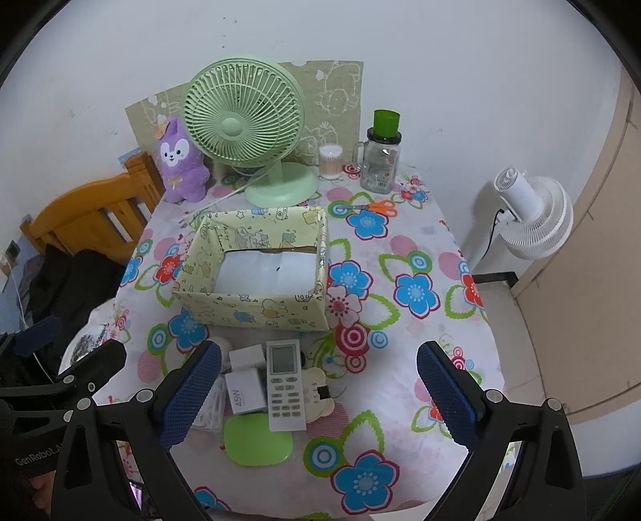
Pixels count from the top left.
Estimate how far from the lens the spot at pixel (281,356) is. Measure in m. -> 0.304 m.
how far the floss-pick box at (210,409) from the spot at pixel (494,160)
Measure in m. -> 0.954 m.
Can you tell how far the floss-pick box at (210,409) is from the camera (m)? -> 0.285 m.
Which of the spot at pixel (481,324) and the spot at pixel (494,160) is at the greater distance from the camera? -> The spot at pixel (494,160).
